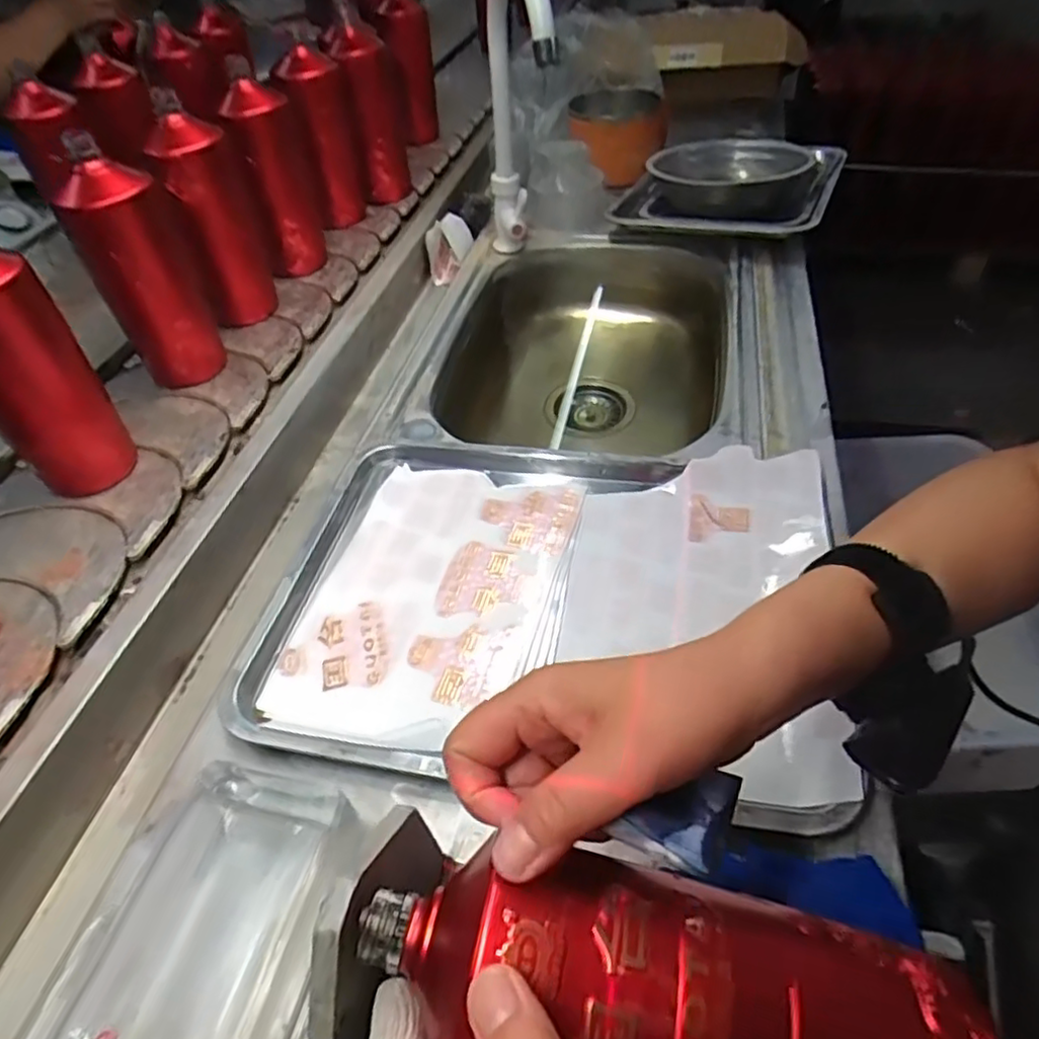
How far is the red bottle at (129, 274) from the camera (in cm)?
61.0
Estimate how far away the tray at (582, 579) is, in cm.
47.3
